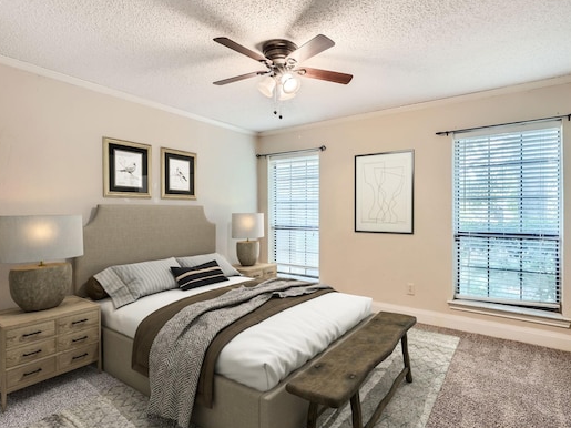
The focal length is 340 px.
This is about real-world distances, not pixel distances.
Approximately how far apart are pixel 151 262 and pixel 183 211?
81cm

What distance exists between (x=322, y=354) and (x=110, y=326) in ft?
5.81

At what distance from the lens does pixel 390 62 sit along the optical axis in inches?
109

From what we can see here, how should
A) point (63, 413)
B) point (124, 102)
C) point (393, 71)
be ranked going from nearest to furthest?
point (63, 413)
point (393, 71)
point (124, 102)

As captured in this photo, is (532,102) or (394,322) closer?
(394,322)

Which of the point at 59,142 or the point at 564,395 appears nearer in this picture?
the point at 564,395

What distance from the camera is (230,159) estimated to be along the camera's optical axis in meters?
4.83

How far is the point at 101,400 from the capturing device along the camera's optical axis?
2421 millimetres

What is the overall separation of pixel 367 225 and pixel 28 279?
134 inches

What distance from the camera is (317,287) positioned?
10.6 feet

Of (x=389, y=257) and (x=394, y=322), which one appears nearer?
(x=394, y=322)

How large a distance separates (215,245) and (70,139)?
6.60 feet

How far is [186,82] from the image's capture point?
10.7 feet

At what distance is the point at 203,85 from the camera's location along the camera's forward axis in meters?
3.35

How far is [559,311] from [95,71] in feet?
15.9

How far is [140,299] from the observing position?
3.01m

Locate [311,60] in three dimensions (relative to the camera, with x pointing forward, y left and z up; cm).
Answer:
(276, -21, 125)

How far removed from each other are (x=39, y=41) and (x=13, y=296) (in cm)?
185

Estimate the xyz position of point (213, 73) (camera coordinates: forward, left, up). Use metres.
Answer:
(3.05, 0.63, 1.25)

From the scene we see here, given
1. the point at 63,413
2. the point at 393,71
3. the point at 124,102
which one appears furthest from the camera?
the point at 124,102

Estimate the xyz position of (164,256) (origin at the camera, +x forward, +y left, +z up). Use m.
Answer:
(3.86, 1.34, -0.48)

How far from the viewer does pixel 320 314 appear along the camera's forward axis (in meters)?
2.55

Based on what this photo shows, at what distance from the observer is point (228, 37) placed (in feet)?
7.89
